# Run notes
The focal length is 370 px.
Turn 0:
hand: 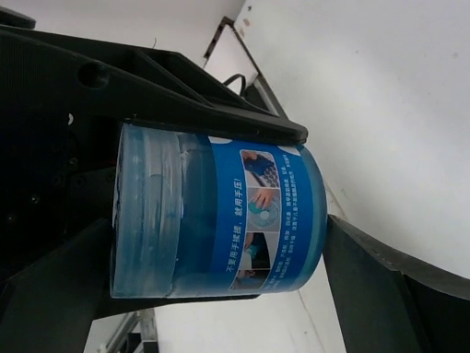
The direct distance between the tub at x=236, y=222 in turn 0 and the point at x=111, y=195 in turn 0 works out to 81 mm.
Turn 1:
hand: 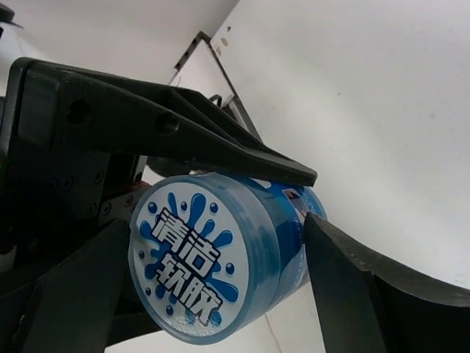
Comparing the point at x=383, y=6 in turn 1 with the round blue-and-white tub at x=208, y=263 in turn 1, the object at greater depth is the point at x=383, y=6 in turn 1.
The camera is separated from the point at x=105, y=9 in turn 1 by 626 mm.
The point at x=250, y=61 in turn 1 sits 566 mm from the camera.
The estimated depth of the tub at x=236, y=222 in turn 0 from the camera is 119 mm.
